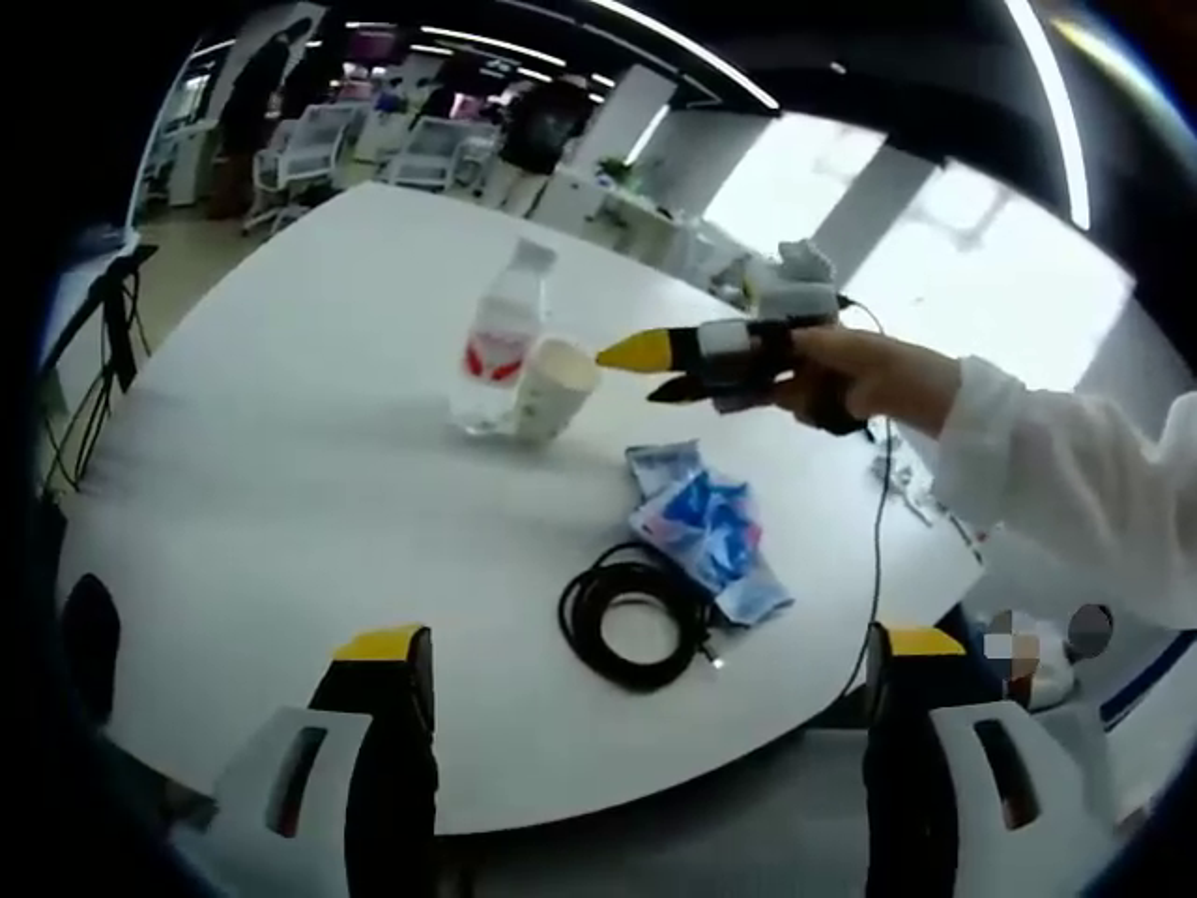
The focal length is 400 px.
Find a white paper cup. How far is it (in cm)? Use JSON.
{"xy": [558, 382], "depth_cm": 31.6}
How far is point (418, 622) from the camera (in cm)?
20.6
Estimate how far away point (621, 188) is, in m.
2.924
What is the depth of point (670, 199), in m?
4.328
